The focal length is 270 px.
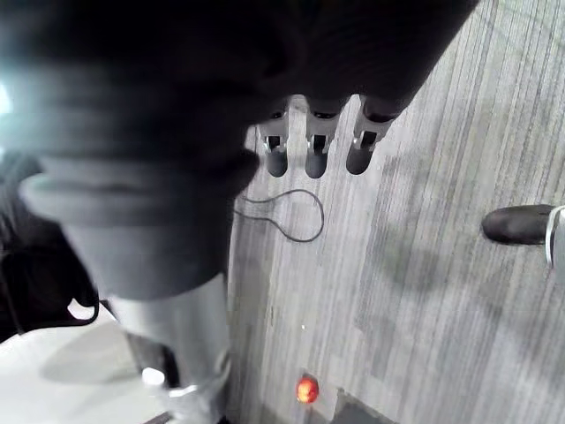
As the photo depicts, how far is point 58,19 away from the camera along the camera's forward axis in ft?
0.13

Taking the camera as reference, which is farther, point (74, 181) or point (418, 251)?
point (418, 251)

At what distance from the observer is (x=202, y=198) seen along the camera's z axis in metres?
0.08

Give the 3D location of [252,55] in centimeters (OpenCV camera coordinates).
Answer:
(-0.5, -3.4, 5.4)

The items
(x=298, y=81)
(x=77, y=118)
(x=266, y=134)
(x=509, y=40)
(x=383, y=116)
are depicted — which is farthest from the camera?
(x=509, y=40)

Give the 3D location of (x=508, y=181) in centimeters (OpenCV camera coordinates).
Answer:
(43.2, -7.6, 49.3)

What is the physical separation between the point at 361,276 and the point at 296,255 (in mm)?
194

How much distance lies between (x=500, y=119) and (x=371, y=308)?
466 mm

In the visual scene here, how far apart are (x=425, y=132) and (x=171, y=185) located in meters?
0.63

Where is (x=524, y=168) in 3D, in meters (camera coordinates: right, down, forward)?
(0.452, -0.098, 0.479)

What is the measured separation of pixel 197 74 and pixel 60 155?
0.03 m

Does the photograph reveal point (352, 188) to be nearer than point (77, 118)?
No

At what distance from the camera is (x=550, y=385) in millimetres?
457

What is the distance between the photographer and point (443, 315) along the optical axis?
1.828 ft

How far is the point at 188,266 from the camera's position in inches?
3.57

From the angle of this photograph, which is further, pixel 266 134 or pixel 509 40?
pixel 509 40

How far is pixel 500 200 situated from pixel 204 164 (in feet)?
2.03

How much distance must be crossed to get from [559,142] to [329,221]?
0.45m

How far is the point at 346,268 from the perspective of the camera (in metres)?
0.68

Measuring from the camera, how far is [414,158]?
581 millimetres

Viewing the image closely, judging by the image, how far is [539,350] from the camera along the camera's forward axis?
0.47 m

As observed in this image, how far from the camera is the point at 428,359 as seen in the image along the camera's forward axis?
22.54 inches

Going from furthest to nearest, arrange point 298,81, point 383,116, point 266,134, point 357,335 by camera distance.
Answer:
point 357,335 > point 266,134 > point 383,116 > point 298,81
